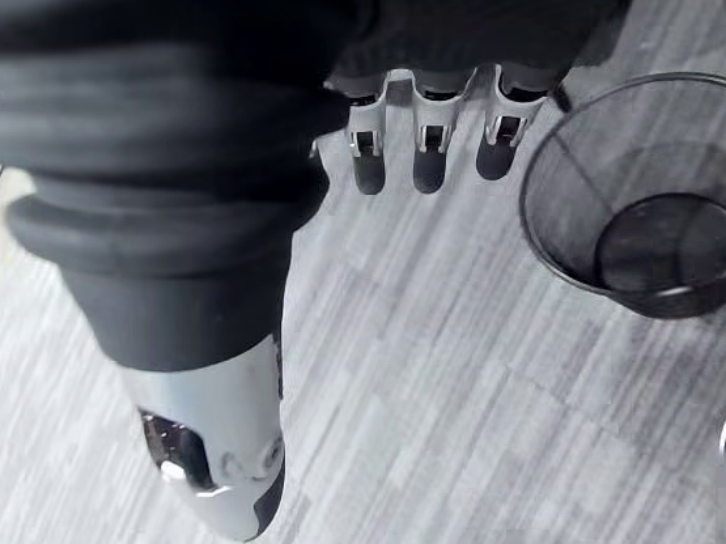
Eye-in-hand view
[request] Give me the depth of the point at x=390, y=352. Tell me briefly.
[reply] About 0.798 metres.
[request] Please tell me the depth of the point at x=459, y=424 as seen from the camera. Answer in a sentence.
[reply] The camera is 0.704 metres from the point at x=459, y=424.
[request] hey which is further back, the point at x=288, y=237 or the point at x=606, y=345
Tell me briefly.
[reply] the point at x=606, y=345
[request] Of the two, the point at x=223, y=526 and the point at x=641, y=395, which one is farther back? Answer in a sentence.
[reply] I think the point at x=641, y=395.
[request] What depth does the camera see the point at x=432, y=149 at? Tell me briefly.
[reply] 0.171 metres, roughly.
[request] Distance of the point at x=223, y=526 relative to the point at x=288, y=237? Answer in a sentence.
[reply] My estimate is 0.065 metres.
